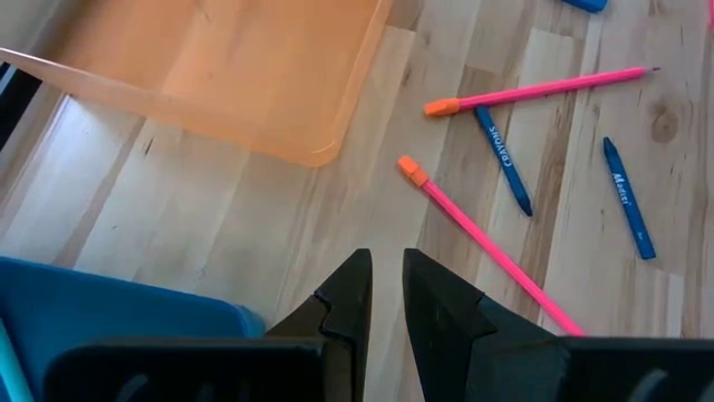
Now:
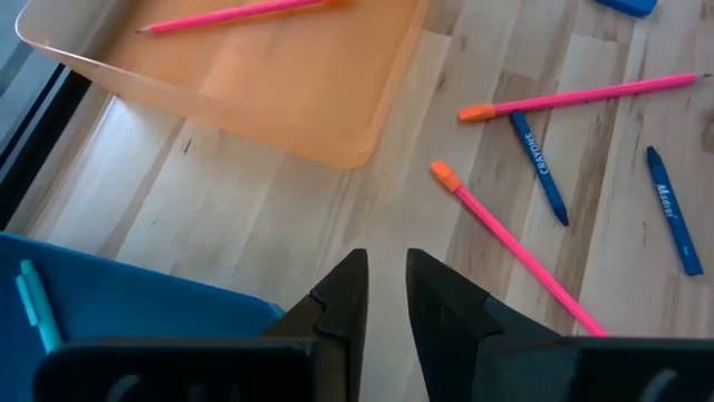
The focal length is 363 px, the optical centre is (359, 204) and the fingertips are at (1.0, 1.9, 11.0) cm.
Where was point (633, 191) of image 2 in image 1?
[591, 181]
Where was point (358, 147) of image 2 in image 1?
[325, 144]
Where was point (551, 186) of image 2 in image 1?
[515, 178]
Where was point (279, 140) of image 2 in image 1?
[244, 139]
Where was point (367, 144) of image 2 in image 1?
[333, 141]
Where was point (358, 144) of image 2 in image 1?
[325, 141]
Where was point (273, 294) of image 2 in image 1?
[241, 296]
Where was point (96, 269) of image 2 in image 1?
[52, 279]
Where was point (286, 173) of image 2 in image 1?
[252, 173]
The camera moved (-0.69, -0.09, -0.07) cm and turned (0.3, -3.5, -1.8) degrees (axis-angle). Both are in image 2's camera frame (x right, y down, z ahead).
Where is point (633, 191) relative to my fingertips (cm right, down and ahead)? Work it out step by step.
Match in image 1: (591, 181)
Lens distortion: small
With the camera's turn undone = (591, 181) rotated by (-0.3, 3.5, 1.8) degrees = (624, 190)
Parallax in x = 624 - 633 = -9 px, too small to triangulate
Depth ~ 24.3 cm
Right of the camera ~ 18.6 cm
Down from the camera ~ -0.9 cm
Offset = (right, down, depth) - fingertips = (18.6, -0.9, 24.3) - (1.0, 1.9, 11.0) = (17.6, -2.8, 13.3) cm
Would closing now pinch that exact spot? no
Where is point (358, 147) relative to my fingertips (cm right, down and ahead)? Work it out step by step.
Match in image 1: (325, 144)
Lens distortion: small
With the camera's turn undone = (325, 144) rotated by (-0.3, 3.5, 1.8) degrees = (349, 145)
Parallax in x = 349 - 358 = -9 px, too small to triangulate
Depth ~ 25.5 cm
Right of the camera = (x - centre x) * depth / focal length = (358 - 359) * 25.5 / 363 = -0.1 cm
Down from the camera = (y - centre y) * depth / focal length = (147 - 204) * 25.5 / 363 = -4.0 cm
Offset = (right, down, depth) - fingertips = (-0.1, -4.0, 25.5) - (1.0, 1.9, 11.0) = (-1.1, -5.9, 14.5) cm
Would closing now pinch that exact spot? no
